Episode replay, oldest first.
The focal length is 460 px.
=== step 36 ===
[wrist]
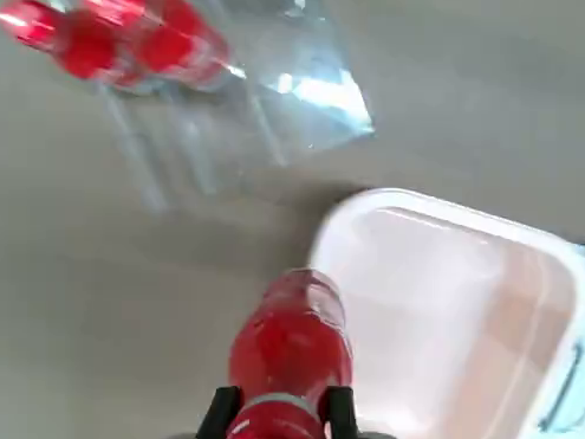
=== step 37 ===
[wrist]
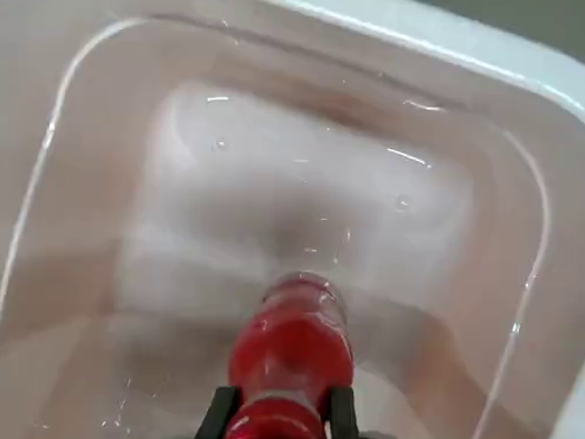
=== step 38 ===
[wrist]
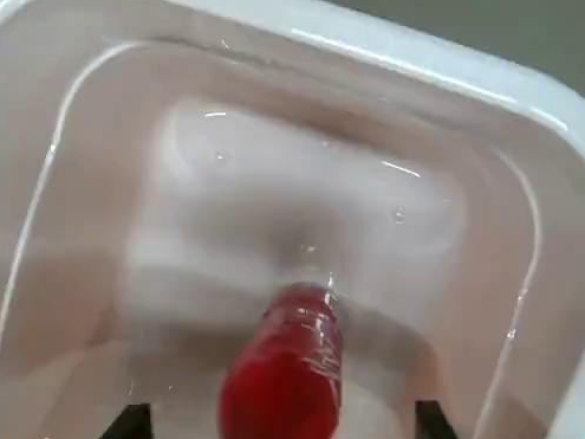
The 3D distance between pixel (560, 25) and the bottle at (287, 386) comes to 24.1 centimetres.
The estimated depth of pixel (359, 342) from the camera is 28.6 centimetres.
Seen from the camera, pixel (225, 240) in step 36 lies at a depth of 52.8 centimetres.
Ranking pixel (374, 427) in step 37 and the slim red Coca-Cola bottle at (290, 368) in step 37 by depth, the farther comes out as pixel (374, 427) in step 37.
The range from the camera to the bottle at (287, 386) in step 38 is 16.9 centimetres.
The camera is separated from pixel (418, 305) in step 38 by 27.7 centimetres.
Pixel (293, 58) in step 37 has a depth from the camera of 20.6 centimetres.
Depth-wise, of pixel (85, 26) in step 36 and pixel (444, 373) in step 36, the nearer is pixel (85, 26) in step 36.
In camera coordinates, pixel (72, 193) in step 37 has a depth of 22.4 centimetres.
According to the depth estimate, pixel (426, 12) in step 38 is 25.9 centimetres from the camera.
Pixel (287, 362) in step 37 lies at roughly 15.2 centimetres from the camera.
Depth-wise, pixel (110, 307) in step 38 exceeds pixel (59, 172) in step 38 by 8.7 centimetres.
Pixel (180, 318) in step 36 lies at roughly 55.0 centimetres from the camera.
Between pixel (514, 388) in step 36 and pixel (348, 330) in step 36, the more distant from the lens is pixel (348, 330) in step 36.
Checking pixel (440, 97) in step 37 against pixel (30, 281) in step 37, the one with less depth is pixel (440, 97) in step 37.
